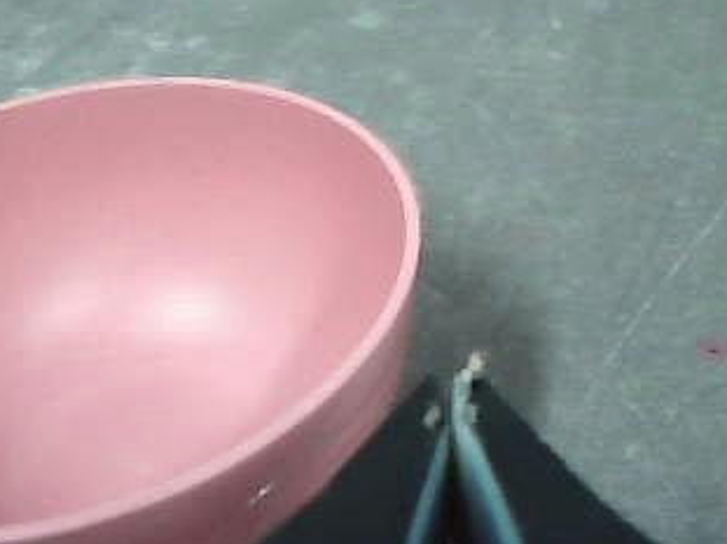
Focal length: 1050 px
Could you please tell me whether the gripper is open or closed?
The gripper looks closed, with its finger tips together.
Camera-to-point (82, 465) range? In mm, please.
264
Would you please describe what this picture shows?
The picture shows a smooth, empty pink bowl on a worn grey-green surface, with the dark tips of a gripper beside it at the bottom of the view.
